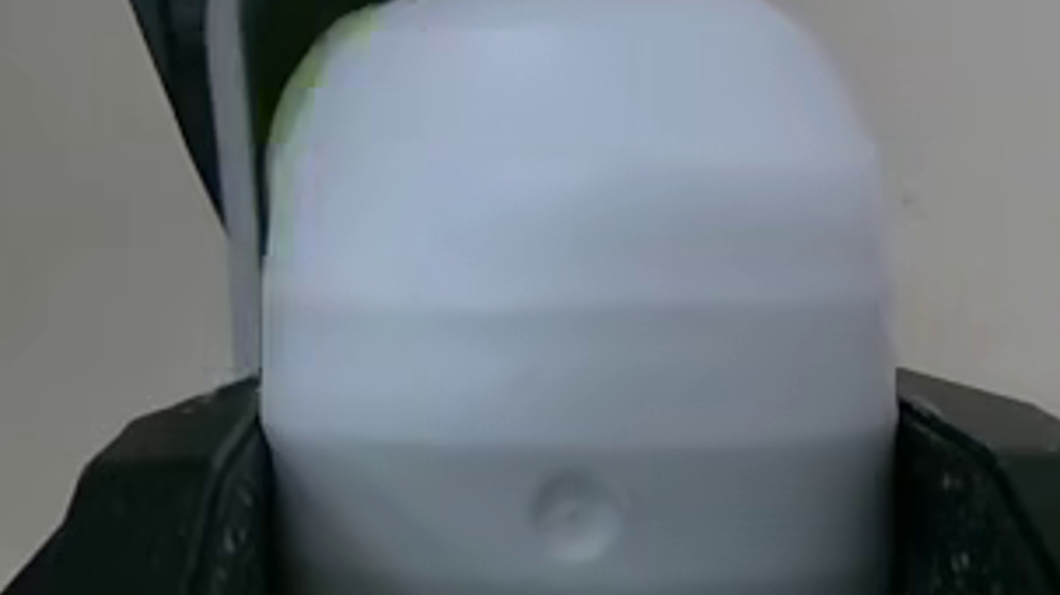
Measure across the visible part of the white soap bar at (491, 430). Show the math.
Physical size ≈ 3.9 cm
Endpoints: (267, 430), (890, 430)
Size in the image = 890 − 267 = 623 px
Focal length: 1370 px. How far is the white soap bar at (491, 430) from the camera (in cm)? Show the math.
Depth = focal length × physical size / size in the image = 1370 × 3.9 / 623 = 8.6 cm
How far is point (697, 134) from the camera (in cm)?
8.1
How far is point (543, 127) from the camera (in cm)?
8.1
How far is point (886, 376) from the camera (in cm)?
8.6
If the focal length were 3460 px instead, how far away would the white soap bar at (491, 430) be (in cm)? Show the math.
Depth = focal length × physical size / size in the image = 3460 × 3.9 / 623 = 21.7 cm
